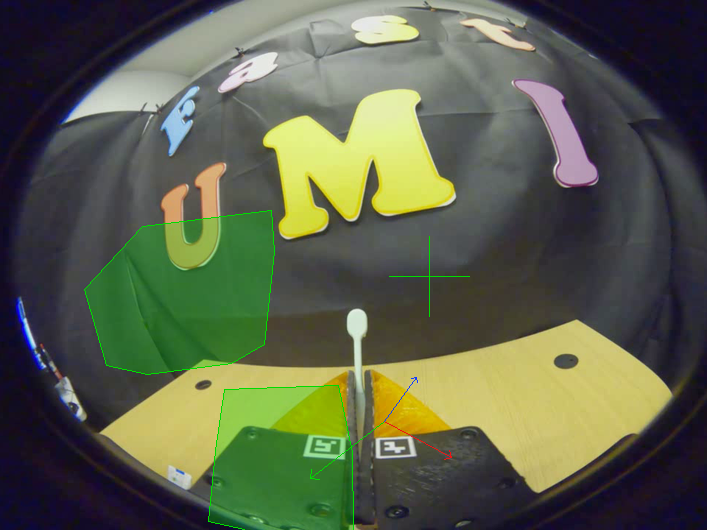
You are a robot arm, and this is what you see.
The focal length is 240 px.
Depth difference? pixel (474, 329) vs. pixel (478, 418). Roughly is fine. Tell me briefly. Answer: Estimated 17 cm.
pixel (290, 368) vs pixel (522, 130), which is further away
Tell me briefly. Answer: Looks like pixel (290, 368).
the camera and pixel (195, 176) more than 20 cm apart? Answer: yes
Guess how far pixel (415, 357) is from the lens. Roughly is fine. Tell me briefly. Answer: The depth is 47 cm.
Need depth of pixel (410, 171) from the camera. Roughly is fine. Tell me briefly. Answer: Somewhere near 37 cm.
